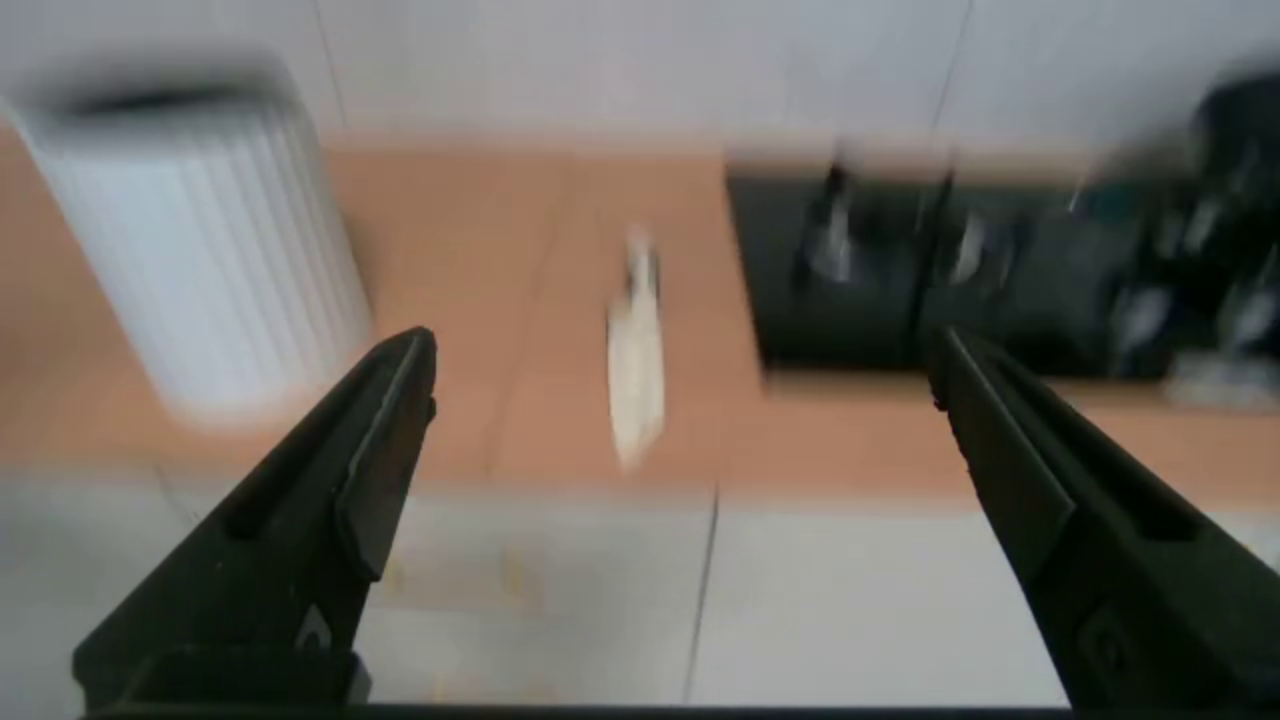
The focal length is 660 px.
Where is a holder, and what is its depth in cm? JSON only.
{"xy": [201, 231], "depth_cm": 37.1}
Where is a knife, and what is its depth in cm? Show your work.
Position in the image: (637, 357)
Edge pixels: (606, 349), (662, 347)
Size in the image = sqrt((662 - 606)^2 + (349 - 347)^2) = 56 px
Actual size ≈ 4.4 cm
Depth = focal length * actual size / size in the image = 660 * 4.4 / 56 = 51.9 cm
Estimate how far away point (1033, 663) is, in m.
0.616
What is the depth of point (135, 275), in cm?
37.1
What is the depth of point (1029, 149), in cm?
86.4
